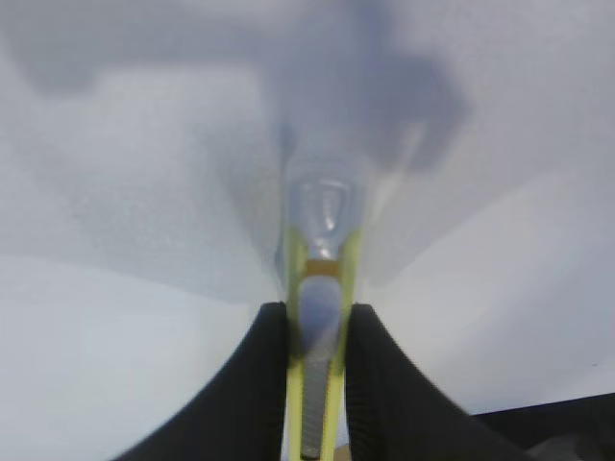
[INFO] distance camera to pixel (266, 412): 7.7 centimeters
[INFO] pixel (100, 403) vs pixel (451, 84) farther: pixel (100, 403)
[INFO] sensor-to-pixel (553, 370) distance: 17.8 centimeters
